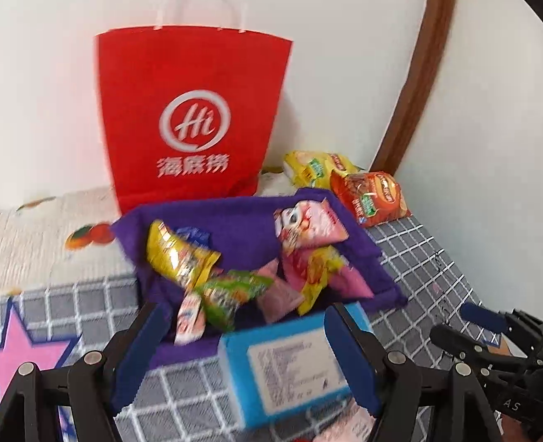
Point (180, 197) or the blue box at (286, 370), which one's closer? The blue box at (286, 370).
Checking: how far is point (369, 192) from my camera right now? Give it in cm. 45.7cm.
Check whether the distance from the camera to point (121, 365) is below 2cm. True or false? False.
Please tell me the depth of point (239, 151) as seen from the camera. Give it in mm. 342mm.
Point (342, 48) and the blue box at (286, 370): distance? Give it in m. 0.548m.
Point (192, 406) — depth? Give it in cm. 19.0cm.
